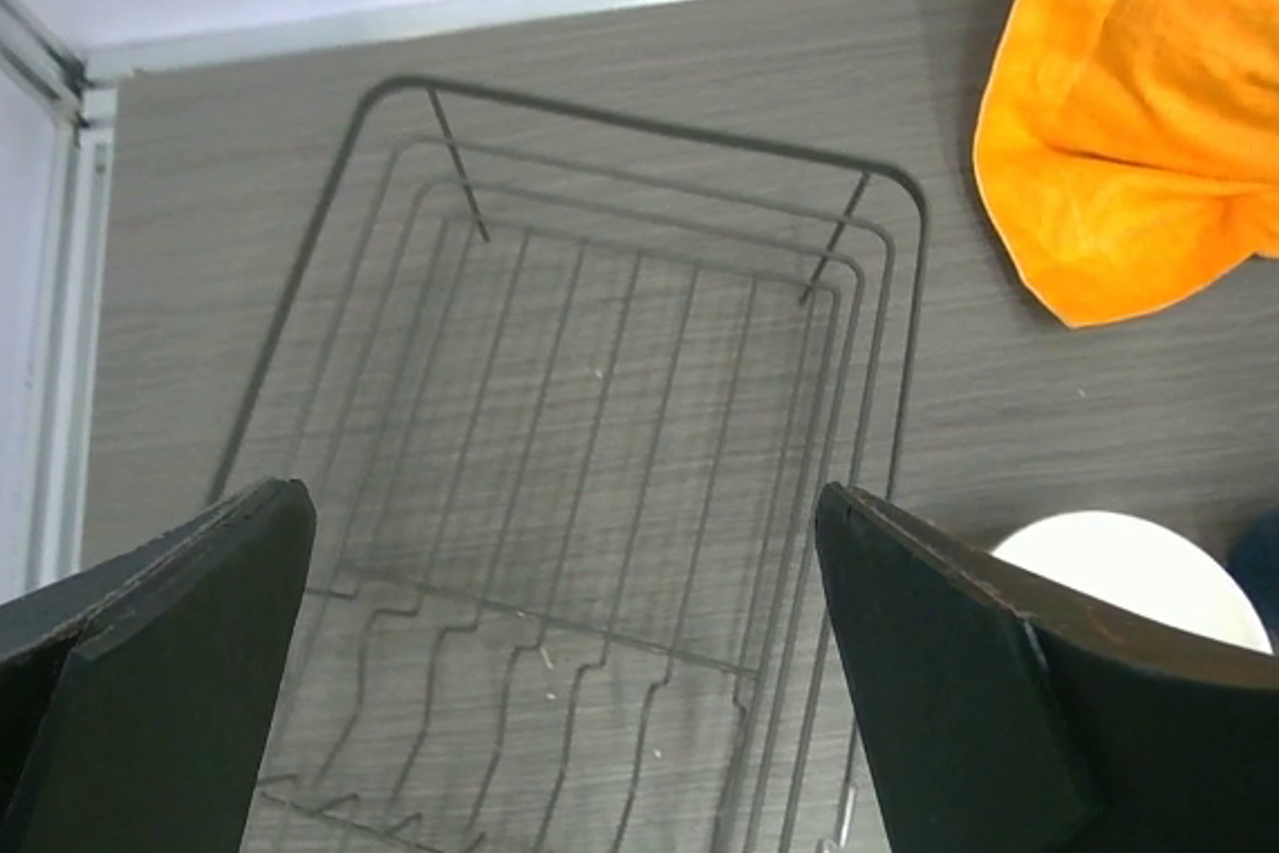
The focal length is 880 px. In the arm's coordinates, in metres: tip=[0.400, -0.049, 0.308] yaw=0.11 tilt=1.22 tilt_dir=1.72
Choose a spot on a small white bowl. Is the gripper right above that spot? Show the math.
Small white bowl: pixel (1121, 560)
Going straight down, the gripper lands at: (626, 637)
Error right in the picture ≈ 0.209 m
Error up in the picture ≈ 0.024 m
Picture right, in the arm's axes = (cos(yaw), sin(yaw)) = (cos(0.11), sin(0.11)) = (0.994, 0.110)
Picture up, in the arm's axes = (-sin(yaw), cos(yaw)) = (-0.110, 0.994)
Move = error right × picture right + error up × picture up = 0.209 × (0.994, 0.110) + 0.024 × (-0.110, 0.994) = (0.205, 0.047) m
New position = tip + move = (0.400, -0.049) + (0.205, 0.047) = (0.605, -0.002) m
Length of the move = √(0.205² + 0.047²) = 0.210 m
Lined up (within 0.02 m)? 0.210 ≥ 0.02, so no
